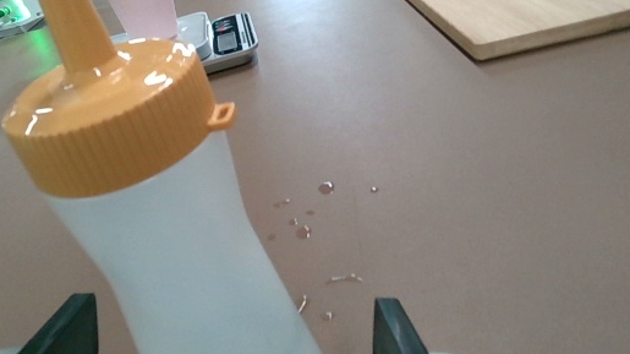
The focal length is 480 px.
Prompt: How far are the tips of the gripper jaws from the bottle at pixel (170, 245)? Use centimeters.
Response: 5.4 cm

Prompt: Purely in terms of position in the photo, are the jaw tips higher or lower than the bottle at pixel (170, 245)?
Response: lower

